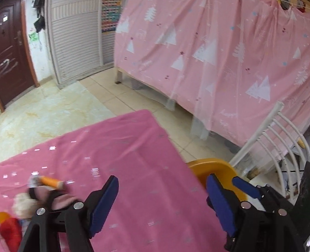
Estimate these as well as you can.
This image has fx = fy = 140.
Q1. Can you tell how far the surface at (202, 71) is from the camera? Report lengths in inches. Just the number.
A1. 39.9

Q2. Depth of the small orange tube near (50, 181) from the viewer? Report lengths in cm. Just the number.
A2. 18.9

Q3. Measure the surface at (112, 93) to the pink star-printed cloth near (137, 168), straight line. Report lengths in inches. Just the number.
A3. 62.1

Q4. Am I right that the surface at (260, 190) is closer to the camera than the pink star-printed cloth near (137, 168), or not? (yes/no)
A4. yes

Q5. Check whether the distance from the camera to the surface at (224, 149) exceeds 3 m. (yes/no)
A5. no

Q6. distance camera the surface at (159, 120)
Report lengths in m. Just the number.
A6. 1.407

